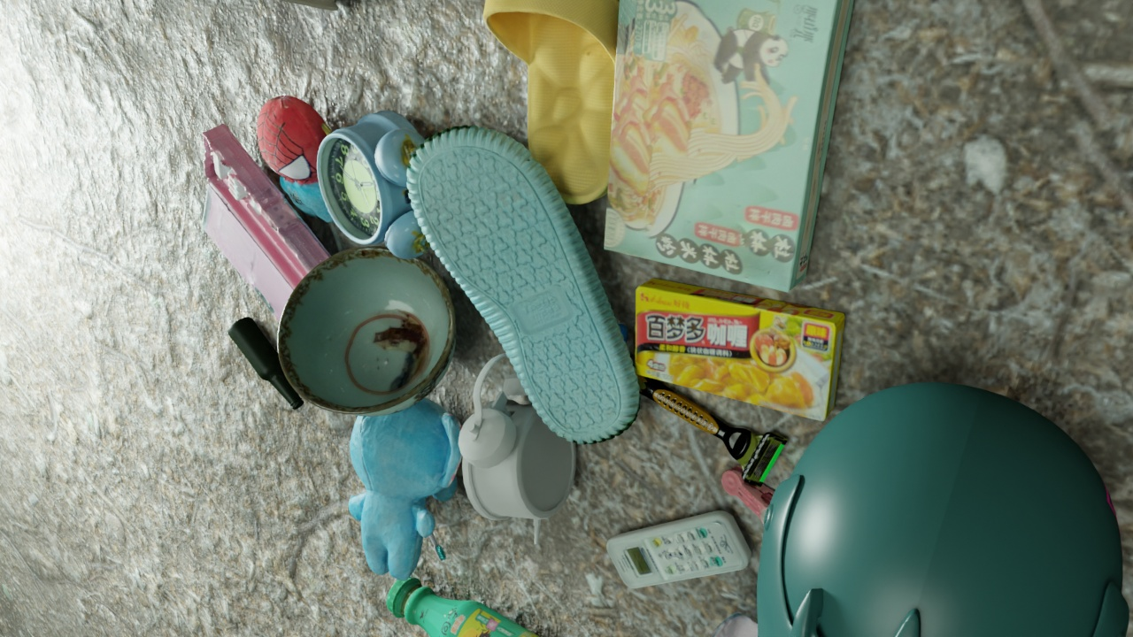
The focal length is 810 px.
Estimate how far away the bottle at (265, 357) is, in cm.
94.9
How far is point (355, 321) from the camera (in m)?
0.71
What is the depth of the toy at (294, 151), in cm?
78.3
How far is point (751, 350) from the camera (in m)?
0.58
